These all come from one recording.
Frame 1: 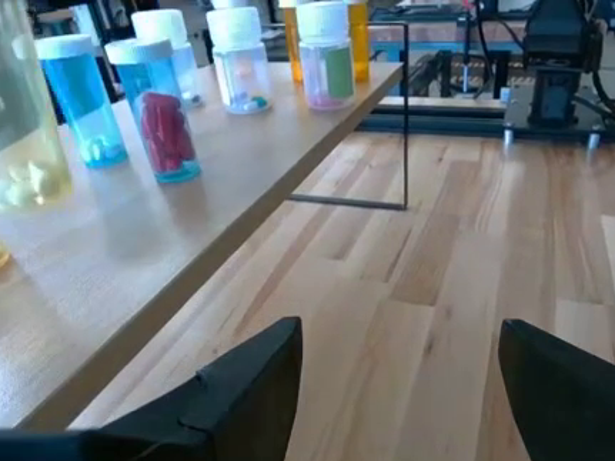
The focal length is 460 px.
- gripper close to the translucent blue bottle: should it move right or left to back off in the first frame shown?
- right
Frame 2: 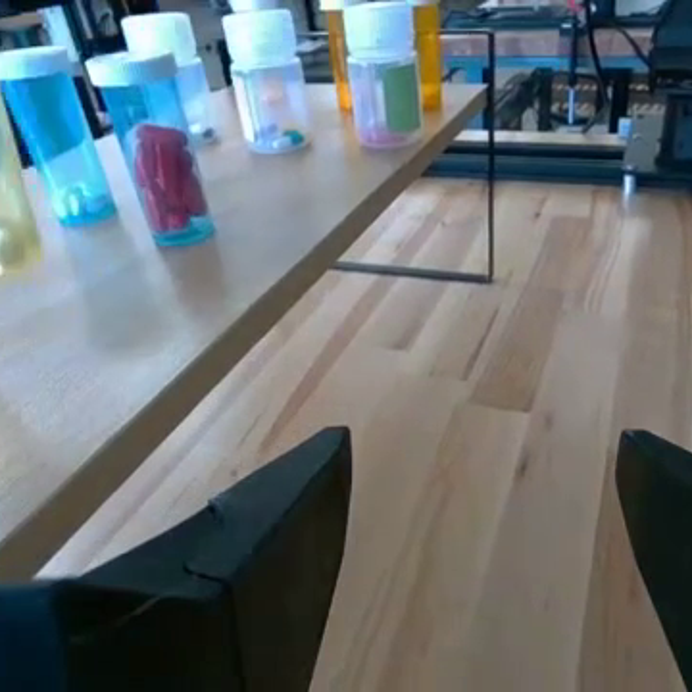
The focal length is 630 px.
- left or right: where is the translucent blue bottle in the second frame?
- left
